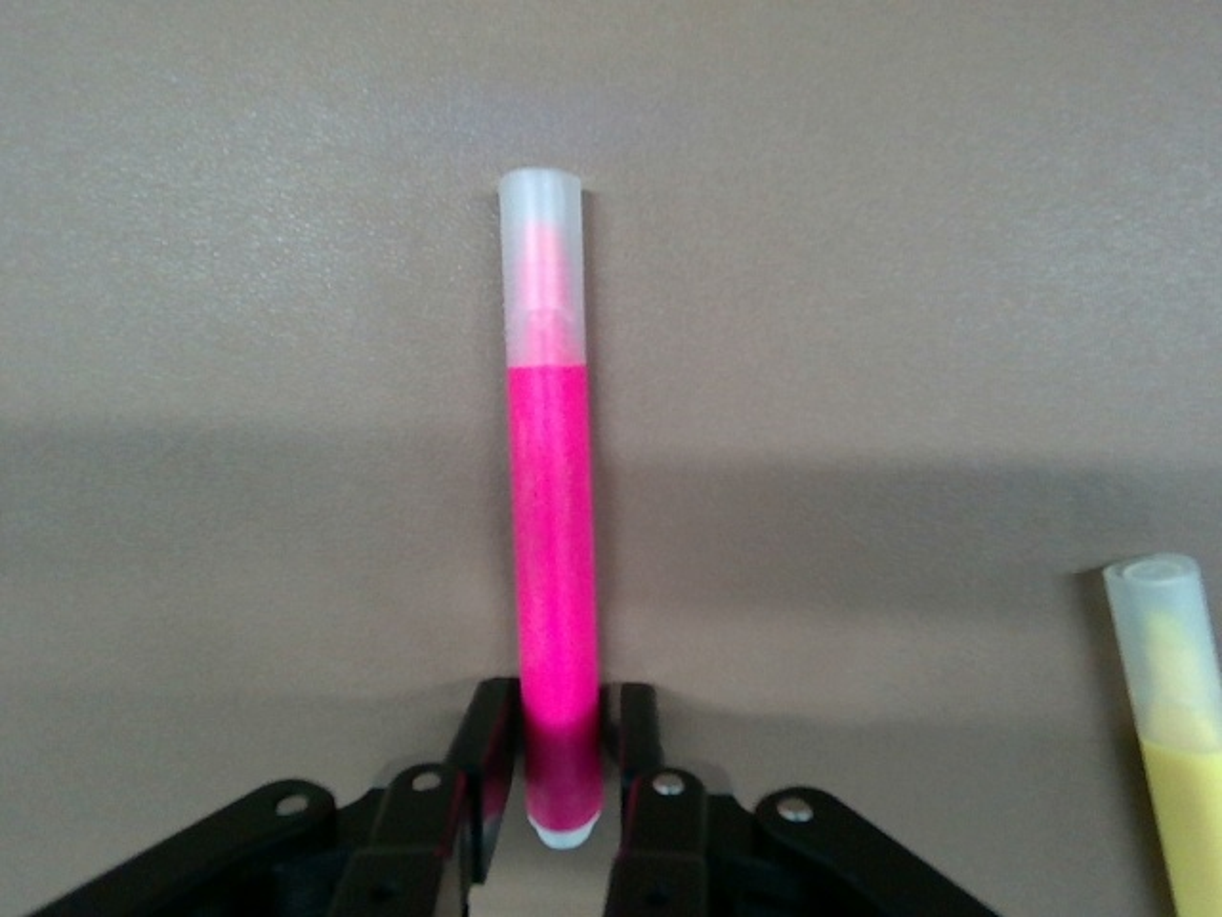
If the photo is revealed on screen with a downward wipe, which of the magenta pen located at (x=541, y=199) or the yellow pen located at (x=1156, y=593) shows up first?
a: the yellow pen
b: the magenta pen
b
If the magenta pen located at (x=541, y=199) stays put and the yellow pen located at (x=1156, y=593) is nudged so they separate, which way is the yellow pen located at (x=1156, y=593) nudged, right or left, as the camera sees it?
a: right
b: left
a
Of the magenta pen located at (x=541, y=199) and the yellow pen located at (x=1156, y=593), how many sit further left in the photo than the yellow pen located at (x=1156, y=593): none or one?
a: none
b: one
b
